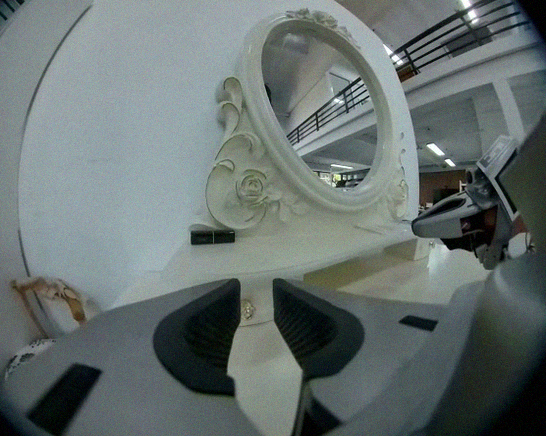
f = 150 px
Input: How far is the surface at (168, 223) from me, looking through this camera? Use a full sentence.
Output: The distance between the lens and the surface at (168, 223) is 237 millimetres.
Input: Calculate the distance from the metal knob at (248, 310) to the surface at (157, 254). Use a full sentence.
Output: A straight line from the metal knob at (248, 310) to the surface at (157, 254) would be 213 millimetres long.
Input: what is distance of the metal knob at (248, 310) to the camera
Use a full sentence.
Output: The distance from the camera to the metal knob at (248, 310) is 171 millimetres.
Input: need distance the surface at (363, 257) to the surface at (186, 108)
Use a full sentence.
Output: The straight-line distance between the surface at (363, 257) and the surface at (186, 108) is 557 millimetres.
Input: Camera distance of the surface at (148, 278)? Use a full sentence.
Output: The distance between the lens and the surface at (148, 278) is 221 millimetres.
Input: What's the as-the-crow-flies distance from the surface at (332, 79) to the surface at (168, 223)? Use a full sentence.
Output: The Euclidean distance from the surface at (332, 79) to the surface at (168, 223) measures 4031 millimetres.
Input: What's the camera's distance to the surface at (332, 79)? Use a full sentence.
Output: Measured from the camera, the surface at (332, 79) is 2407 millimetres away.
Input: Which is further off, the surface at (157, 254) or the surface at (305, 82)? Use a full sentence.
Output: Of the surface at (157, 254) and the surface at (305, 82), the one with the larger depth is the surface at (305, 82).
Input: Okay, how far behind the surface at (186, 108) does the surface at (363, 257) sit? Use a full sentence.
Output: The extra depth of the surface at (363, 257) over the surface at (186, 108) is 179 millimetres.
